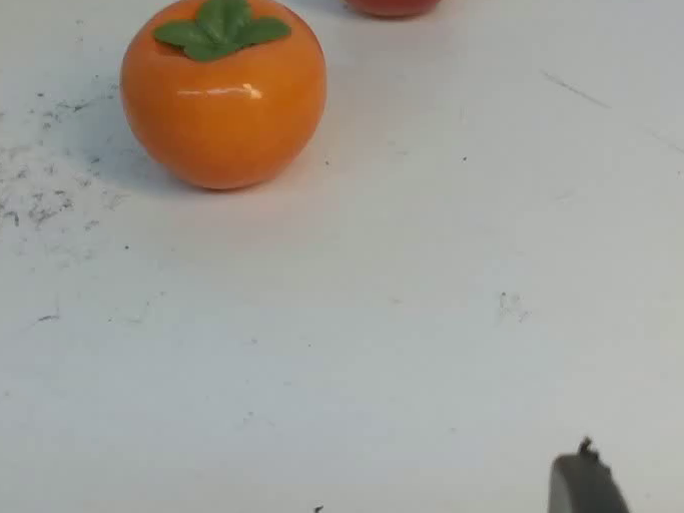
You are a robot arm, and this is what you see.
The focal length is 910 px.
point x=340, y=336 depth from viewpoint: 30.8 cm.
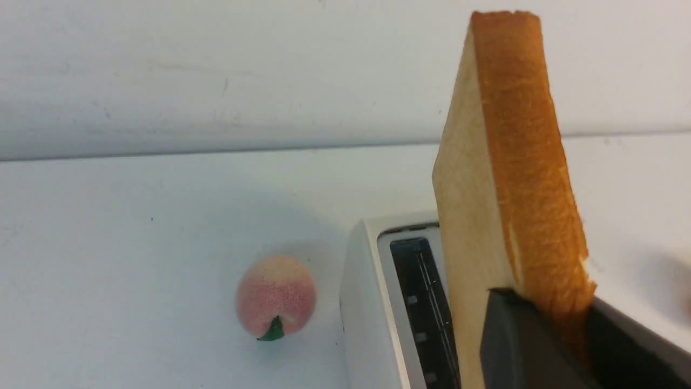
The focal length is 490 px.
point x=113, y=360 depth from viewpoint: 44.7 cm.
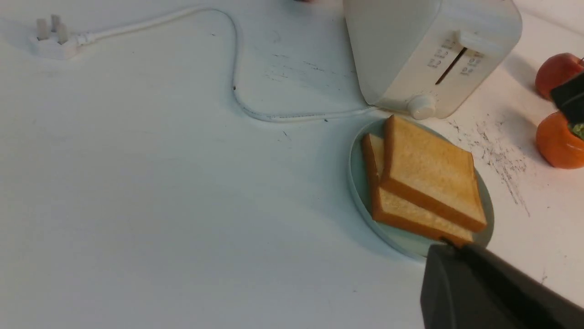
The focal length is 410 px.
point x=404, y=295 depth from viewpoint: 40.2 cm.
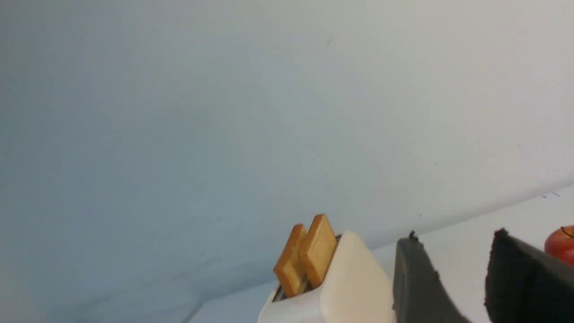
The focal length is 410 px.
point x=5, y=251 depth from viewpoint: 112.5 cm.
